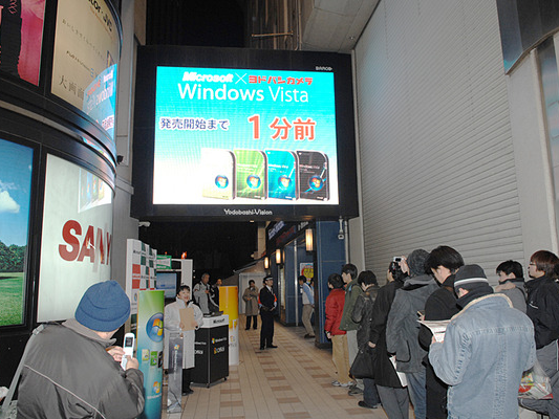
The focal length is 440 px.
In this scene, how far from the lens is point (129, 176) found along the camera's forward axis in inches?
302

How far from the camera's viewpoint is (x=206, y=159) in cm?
756

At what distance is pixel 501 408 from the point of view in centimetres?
206

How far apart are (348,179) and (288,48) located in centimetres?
529

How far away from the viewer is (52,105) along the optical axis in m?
4.16

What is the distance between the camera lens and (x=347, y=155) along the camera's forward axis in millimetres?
8077

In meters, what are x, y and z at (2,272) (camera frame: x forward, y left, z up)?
(3.51, 2.20, -0.50)

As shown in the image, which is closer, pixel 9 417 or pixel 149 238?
pixel 9 417

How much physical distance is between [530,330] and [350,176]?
603 centimetres

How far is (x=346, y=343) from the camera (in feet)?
19.5

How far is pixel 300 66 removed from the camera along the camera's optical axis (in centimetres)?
829

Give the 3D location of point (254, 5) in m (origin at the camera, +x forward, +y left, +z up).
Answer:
(16.98, 0.97, 7.91)

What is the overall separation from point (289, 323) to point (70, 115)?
11.5 metres

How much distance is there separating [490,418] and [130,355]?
5.57 feet

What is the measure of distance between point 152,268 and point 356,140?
4.92 m

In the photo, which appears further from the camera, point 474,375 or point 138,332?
point 138,332

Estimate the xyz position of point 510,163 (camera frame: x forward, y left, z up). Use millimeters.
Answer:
(4212, -2247, 444)

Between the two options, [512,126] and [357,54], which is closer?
[512,126]

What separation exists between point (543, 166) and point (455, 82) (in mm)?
2015

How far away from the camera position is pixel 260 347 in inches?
372

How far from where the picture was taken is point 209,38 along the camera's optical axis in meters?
15.9

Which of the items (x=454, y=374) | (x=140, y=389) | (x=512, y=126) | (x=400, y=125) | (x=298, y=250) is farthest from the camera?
(x=298, y=250)

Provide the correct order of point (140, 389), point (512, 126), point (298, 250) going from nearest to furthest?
point (140, 389) < point (512, 126) < point (298, 250)
